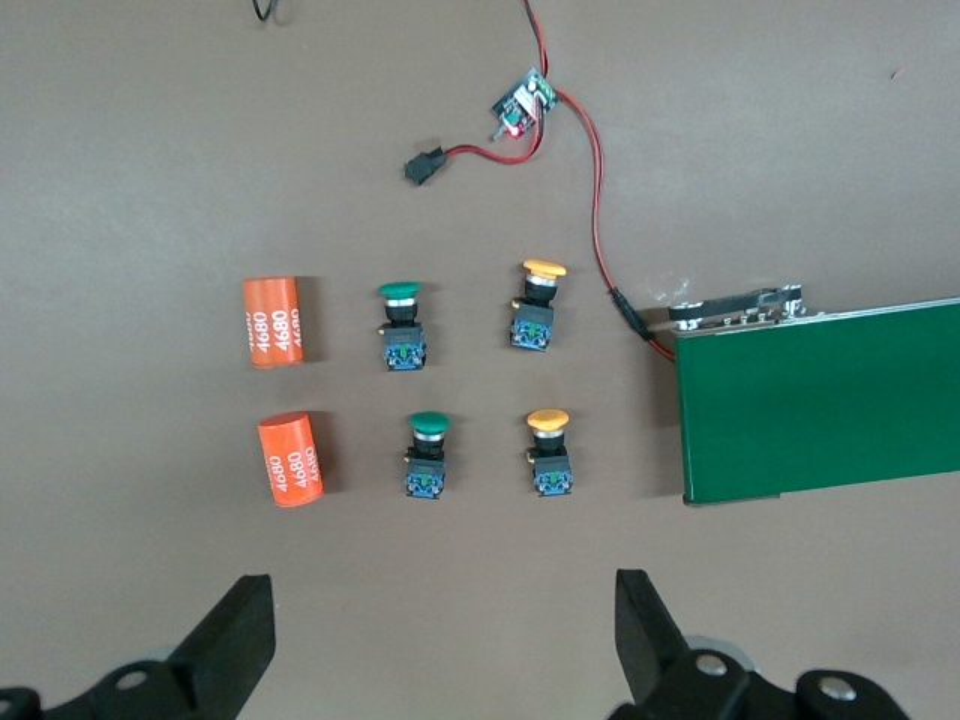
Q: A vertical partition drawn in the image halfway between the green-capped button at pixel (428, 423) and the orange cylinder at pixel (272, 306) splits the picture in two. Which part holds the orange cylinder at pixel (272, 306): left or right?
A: left
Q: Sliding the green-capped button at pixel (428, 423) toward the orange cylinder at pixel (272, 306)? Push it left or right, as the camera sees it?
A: left
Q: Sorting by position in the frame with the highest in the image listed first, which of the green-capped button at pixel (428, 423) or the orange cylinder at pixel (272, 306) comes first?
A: the orange cylinder
